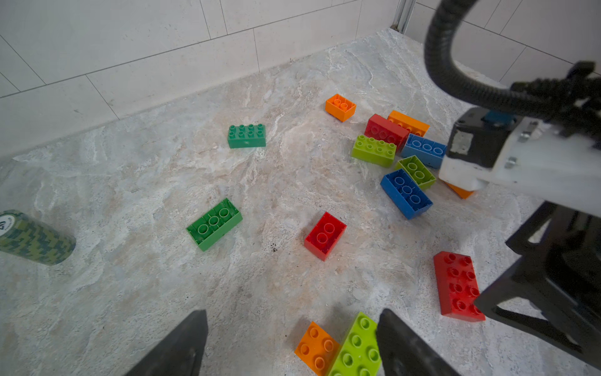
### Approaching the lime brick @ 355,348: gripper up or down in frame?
Down

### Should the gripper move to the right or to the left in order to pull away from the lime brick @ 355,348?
Left

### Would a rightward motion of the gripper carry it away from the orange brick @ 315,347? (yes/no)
No

